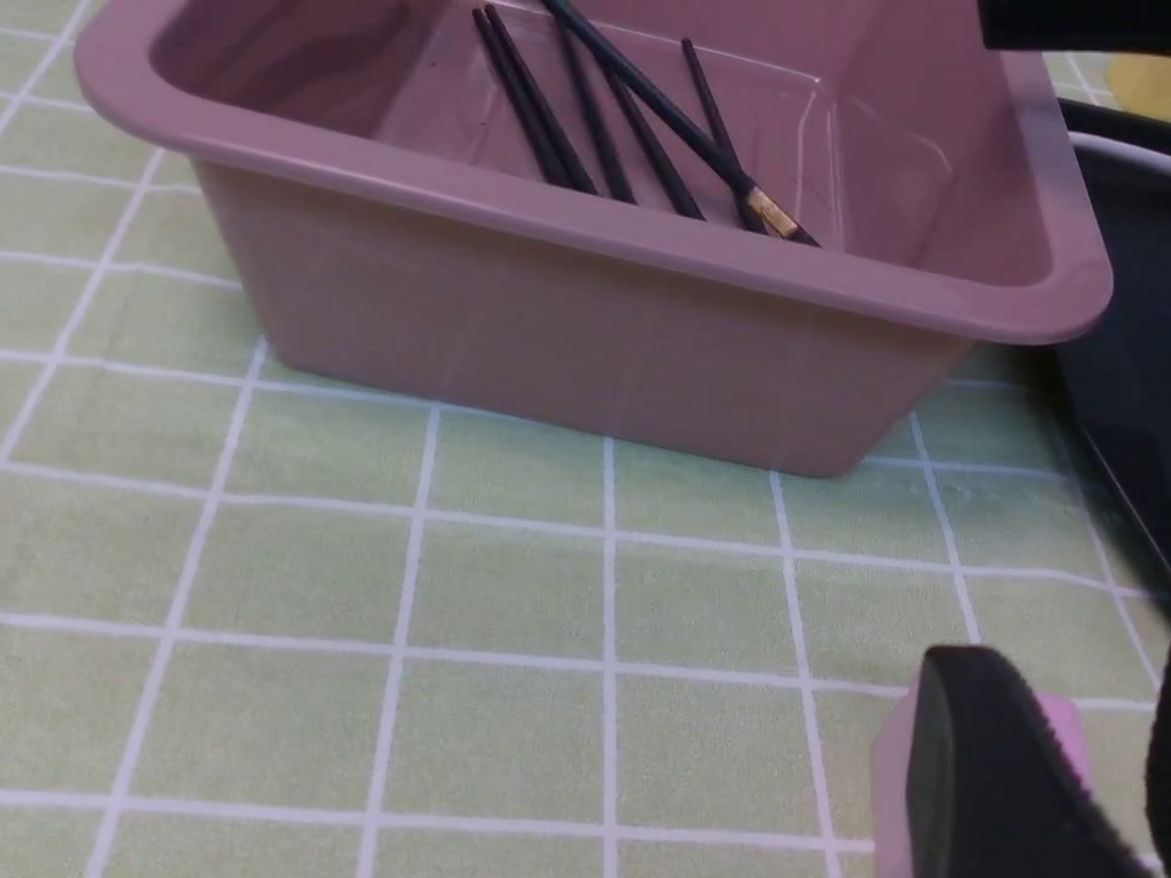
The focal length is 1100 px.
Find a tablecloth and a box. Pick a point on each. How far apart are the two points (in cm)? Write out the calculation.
Tablecloth: pixel (298, 585), depth ≈ 24.8 cm
Box: pixel (603, 318), depth ≈ 24.8 cm
Offset across the image ≈ 9.1 cm
Depth offset = 24.8 - 24.8 = 0.0 cm
Straight-line distance = √(offset across the image² + depth offset²) = √(9.1² + 0.0²) = 9.1 cm
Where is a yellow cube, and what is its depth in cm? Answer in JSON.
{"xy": [1158, 83], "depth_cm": 50.8}
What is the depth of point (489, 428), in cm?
29.5
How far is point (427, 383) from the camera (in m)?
0.288
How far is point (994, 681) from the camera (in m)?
0.105
